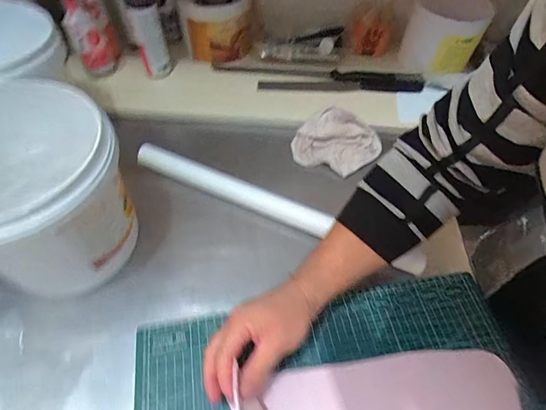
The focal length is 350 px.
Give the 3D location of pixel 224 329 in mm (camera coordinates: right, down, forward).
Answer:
(-51, 133, 375)

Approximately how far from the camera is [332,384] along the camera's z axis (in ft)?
1.313

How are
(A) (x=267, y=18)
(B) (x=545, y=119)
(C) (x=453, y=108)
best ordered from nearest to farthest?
1. (B) (x=545, y=119)
2. (C) (x=453, y=108)
3. (A) (x=267, y=18)

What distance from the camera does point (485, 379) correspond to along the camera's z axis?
1.338 feet

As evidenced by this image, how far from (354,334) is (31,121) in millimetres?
442

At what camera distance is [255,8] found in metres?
0.693

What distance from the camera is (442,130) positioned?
1.107 ft

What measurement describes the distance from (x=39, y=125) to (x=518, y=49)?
17.76 inches

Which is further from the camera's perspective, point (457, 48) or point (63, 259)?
point (457, 48)

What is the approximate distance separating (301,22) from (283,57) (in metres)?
0.181

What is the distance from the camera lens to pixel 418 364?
41.9 cm

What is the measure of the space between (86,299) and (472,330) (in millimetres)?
498

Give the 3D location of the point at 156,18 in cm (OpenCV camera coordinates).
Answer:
(-20.8, -33.5, 63.1)

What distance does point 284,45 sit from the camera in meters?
0.719

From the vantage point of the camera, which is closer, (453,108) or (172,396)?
(453,108)

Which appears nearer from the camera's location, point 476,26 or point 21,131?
point 21,131

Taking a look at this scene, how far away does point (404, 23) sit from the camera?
72.2 cm

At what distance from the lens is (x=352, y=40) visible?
29.10 inches

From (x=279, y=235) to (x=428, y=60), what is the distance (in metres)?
0.476

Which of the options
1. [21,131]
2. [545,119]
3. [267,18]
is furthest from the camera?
[267,18]

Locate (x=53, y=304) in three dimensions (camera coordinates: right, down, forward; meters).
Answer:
(-0.277, 0.126, 0.446)

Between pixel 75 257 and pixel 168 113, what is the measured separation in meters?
0.315

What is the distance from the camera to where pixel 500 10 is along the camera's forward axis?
651mm
